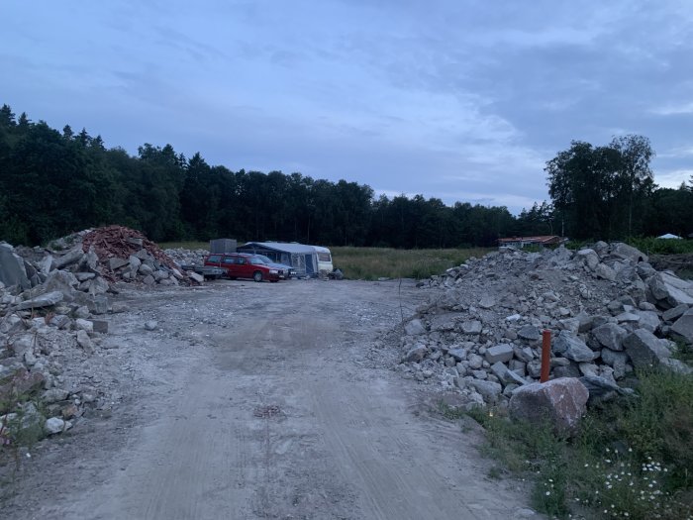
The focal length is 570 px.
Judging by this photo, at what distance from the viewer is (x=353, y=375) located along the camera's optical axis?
984 cm

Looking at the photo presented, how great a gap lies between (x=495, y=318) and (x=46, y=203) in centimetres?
5037

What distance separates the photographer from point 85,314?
13578 mm

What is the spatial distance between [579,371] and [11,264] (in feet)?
53.1

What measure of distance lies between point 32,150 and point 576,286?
51.9 meters

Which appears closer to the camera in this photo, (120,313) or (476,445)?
(476,445)

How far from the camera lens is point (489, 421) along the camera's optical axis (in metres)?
7.51

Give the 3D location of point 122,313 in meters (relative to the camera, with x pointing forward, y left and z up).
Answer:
(15.85, 6.26, -1.49)

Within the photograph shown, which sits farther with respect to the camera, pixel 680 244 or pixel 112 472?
pixel 680 244

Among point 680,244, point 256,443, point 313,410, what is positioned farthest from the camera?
point 680,244

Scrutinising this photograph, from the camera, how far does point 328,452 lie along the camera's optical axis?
20.7 ft

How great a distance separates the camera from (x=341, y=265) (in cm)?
4572

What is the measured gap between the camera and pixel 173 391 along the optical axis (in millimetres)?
8547

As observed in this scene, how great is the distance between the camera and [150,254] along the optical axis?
28.3 m

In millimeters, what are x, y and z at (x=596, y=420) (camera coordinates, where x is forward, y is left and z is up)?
(7938, -3497, -2244)

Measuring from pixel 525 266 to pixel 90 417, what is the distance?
1626 centimetres

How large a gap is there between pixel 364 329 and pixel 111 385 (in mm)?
7370

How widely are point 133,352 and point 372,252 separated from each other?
5285cm

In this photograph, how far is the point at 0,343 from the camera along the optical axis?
1026 cm

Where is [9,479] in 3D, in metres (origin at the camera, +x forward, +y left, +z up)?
(5.36, 3.19, -2.08)

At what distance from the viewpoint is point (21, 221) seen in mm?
50188

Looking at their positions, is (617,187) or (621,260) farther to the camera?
(617,187)

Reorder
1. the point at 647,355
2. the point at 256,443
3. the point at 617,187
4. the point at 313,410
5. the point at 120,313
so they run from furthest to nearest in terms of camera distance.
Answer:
the point at 617,187
the point at 120,313
the point at 647,355
the point at 313,410
the point at 256,443
